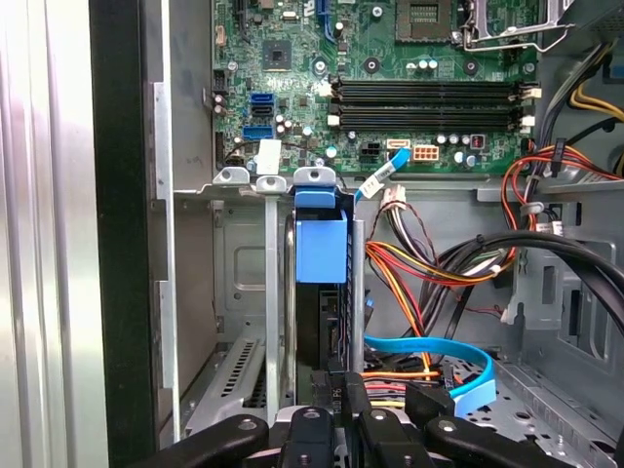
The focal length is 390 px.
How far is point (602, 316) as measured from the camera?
11.04 inches

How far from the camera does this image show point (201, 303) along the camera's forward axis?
10.76 inches

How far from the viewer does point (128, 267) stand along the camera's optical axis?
0.147 meters

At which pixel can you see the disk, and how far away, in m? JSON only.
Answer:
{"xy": [320, 292], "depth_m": 0.169}

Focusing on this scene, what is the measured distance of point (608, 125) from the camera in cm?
30.3

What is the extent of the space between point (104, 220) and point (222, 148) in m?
0.163

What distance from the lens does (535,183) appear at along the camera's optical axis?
0.927ft

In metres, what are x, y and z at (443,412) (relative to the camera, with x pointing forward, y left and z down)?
(0.116, -0.040, 0.052)

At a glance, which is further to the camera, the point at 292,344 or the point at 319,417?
the point at 292,344

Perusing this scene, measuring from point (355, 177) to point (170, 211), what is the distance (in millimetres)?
184

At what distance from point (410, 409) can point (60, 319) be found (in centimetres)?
32.1

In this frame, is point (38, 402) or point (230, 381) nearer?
point (230, 381)

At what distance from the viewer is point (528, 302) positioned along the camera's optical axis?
26.4 cm

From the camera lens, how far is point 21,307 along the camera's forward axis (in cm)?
32.7

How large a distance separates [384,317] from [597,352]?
161 mm

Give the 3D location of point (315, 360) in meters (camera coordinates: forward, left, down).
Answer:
(0.171, -0.002, 0.054)

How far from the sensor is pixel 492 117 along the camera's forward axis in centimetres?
29.0

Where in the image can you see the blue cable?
[439,351]

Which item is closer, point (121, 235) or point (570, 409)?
point (121, 235)
